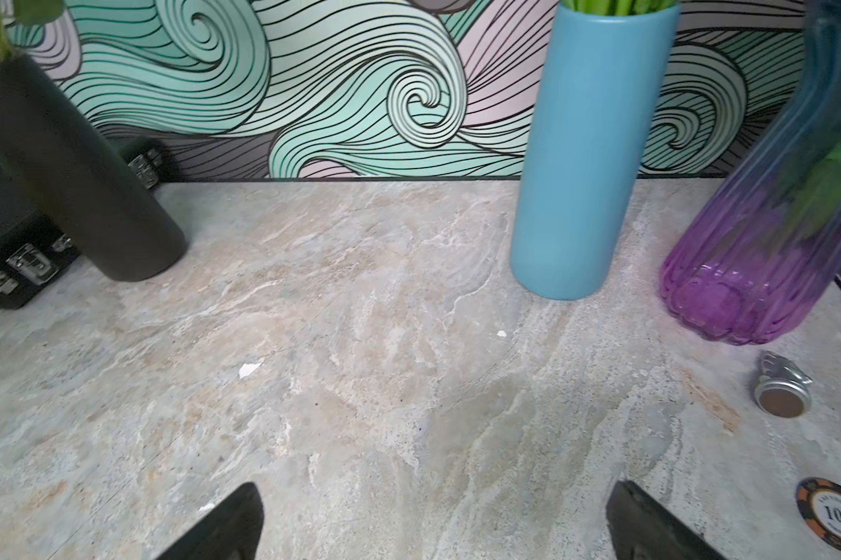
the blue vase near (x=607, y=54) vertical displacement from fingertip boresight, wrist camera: Up by 12.1 centimeters
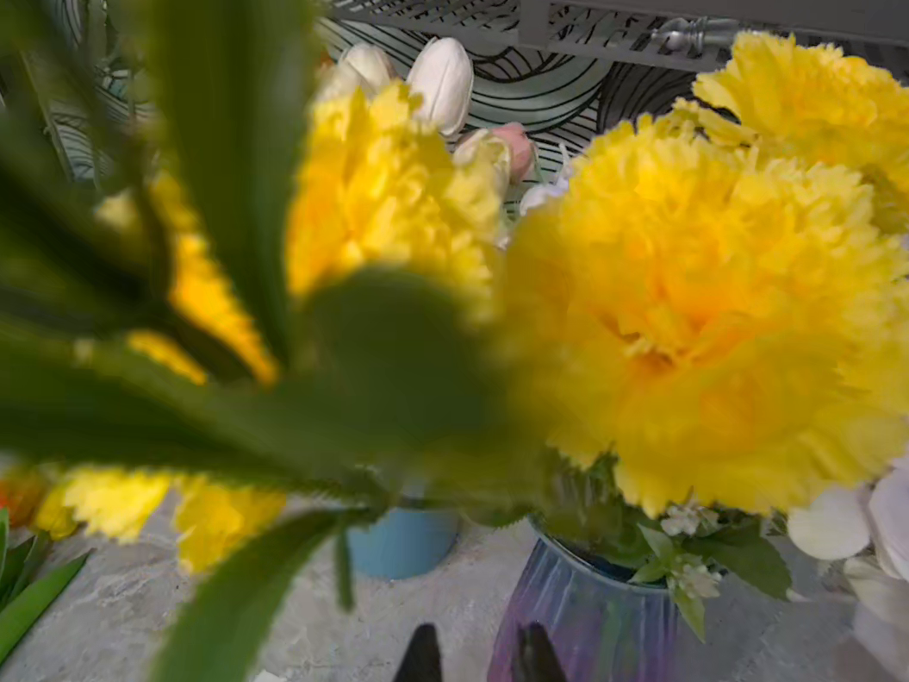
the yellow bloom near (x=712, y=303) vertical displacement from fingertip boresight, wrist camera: Up by 4.9 centimeters
